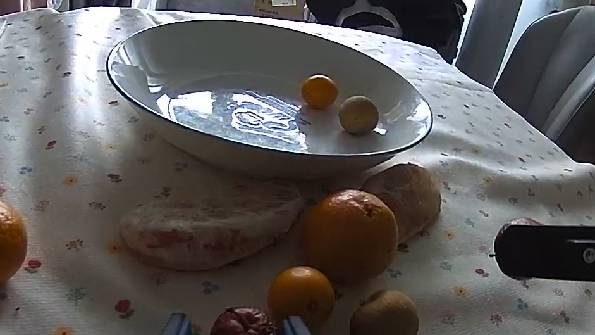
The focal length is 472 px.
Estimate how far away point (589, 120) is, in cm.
76.4
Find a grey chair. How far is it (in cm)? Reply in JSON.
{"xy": [572, 70], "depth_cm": 90.7}
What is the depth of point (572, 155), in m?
0.82
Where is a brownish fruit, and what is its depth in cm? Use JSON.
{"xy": [383, 320], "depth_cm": 16.4}
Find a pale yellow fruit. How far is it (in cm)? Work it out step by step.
Location: (358, 114)
Edge pixels: (358, 96), (358, 136)
Span in the image = 136 - 96 = 40 px
Real span ≈ 2.6 cm
Distance = focal length · real span / span in the image = 472 · 2.6 / 40 = 30.7 cm
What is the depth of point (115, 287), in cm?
18.2
